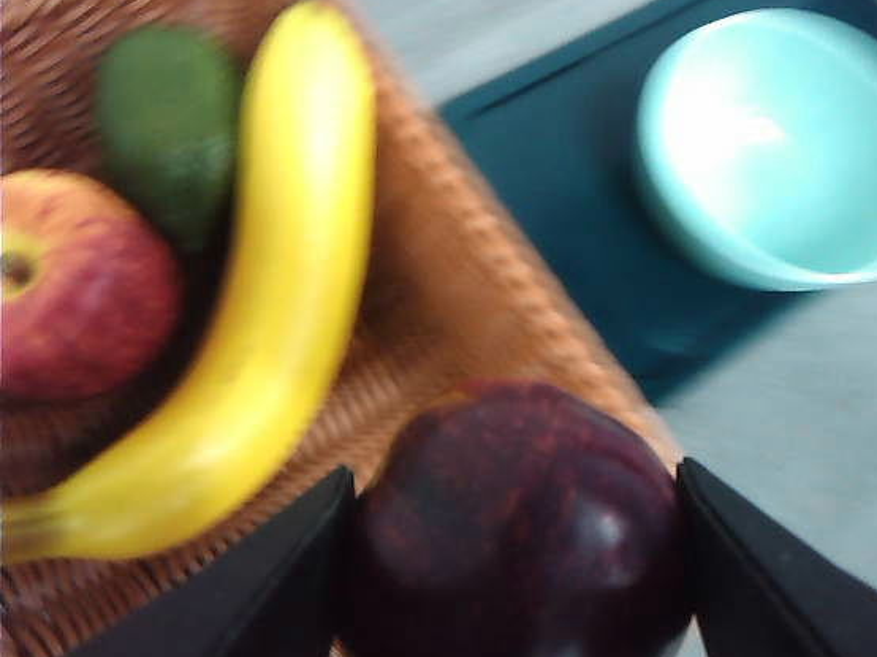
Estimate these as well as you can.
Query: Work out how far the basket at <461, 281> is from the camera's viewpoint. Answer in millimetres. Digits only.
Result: 263
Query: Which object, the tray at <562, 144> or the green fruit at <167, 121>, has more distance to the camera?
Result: tray
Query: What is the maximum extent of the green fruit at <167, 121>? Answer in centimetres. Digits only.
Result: 7.4
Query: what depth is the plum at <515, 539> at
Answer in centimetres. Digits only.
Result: 9.5
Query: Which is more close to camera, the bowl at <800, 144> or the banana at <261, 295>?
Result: banana
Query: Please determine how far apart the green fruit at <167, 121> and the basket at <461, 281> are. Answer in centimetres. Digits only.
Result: 11.3
